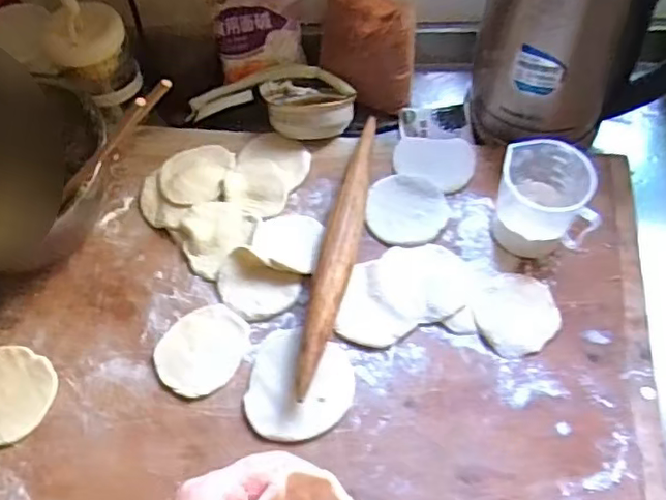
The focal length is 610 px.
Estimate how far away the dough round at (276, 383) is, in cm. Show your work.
Opposite edges: (297, 327), (297, 442)
True span ≈ 10.0 cm
Apparent span = 442 − 327 = 115 px
Depth = focal length × true span ÷ apparent span = 610 × 10.0 ÷ 115 = 53.0 cm
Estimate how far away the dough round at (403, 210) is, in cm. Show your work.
Opposite edges: (365, 210), (451, 210)
True span ≈ 8.5 cm
Apparent span = 451 − 365 = 86 px
Depth = focal length × true span ÷ apparent span = 610 × 8.5 ÷ 86 = 60.3 cm
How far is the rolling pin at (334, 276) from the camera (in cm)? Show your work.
Opposite edges: (374, 117), (299, 402)
True span ≈ 28.0 cm
Apparent span = √((374 − 299)² + (402 − 117)²) = 295 px
Depth = focal length × true span ÷ apparent span = 610 × 28.0 ÷ 295 = 57.9 cm
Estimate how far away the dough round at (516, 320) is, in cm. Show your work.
Opposite edges: (472, 315), (561, 315)
True span ≈ 8.0 cm
Apparent span = 561 − 472 = 89 px
Depth = focal length × true span ÷ apparent span = 610 × 8.0 ÷ 89 = 54.8 cm
